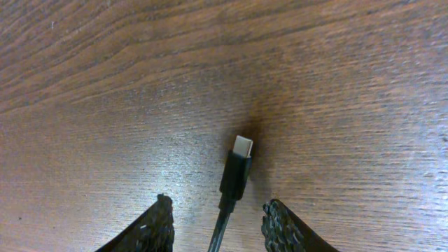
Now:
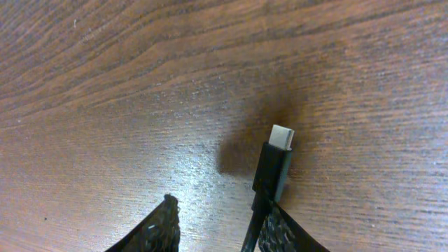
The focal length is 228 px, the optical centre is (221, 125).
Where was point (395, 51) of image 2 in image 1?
[319, 56]
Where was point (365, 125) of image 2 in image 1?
[301, 117]
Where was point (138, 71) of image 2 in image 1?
[112, 70]
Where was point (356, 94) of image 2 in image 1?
[293, 91]
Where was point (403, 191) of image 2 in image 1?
[334, 172]
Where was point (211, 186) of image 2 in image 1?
[179, 176]
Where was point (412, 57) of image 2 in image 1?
[331, 61]
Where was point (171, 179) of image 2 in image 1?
[144, 171]
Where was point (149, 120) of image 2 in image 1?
[123, 115]
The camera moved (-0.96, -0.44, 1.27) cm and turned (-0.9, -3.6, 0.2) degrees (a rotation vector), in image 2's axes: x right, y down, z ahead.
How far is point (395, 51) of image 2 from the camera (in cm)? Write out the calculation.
Same point in image 1: (319, 56)
Lens distortion: small
Corrected for the turn = (319, 56) rotated by (0.9, 3.6, -0.2) degrees = (337, 50)
Disparity in x = 337 - 395 = -58 px
Pixels from centre = 337 - 221 = 116 px
Depth = (focal length * move right - pixels from centre * move ahead) / disparity = (228 * (-0.96) - 116 * 1.27) / (-58) = (-218.88 - 147.32) / (-58) = -366.2 / (-58) = 6.3 cm
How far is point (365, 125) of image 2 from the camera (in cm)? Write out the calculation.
Same point in image 1: (301, 117)
Lens distortion: small
Corrected for the turn = (301, 117) rotated by (0.9, 3.6, -0.2) degrees = (318, 113)
Disparity in x = 318 - 365 = -47 px
Pixels from centre = 318 - 221 = 97 px
Depth = (focal length * move right - pixels from centre * move ahead) / disparity = (228 * (-0.96) - 97 * 1.27) / (-47) = (-218.88 - 123.19) / (-47) = -342.07 / (-47) = 7.3 cm
